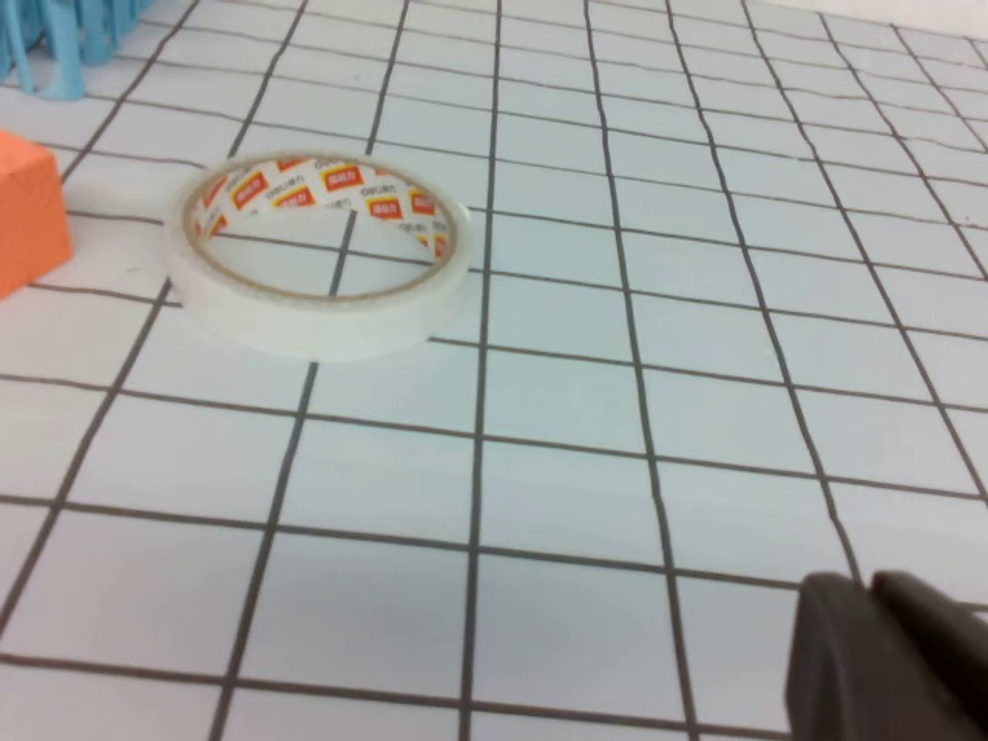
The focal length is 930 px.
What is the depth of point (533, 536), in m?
0.266
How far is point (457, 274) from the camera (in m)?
0.320
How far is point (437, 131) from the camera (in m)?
0.439
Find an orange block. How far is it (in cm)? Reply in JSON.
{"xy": [28, 209], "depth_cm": 29.3}
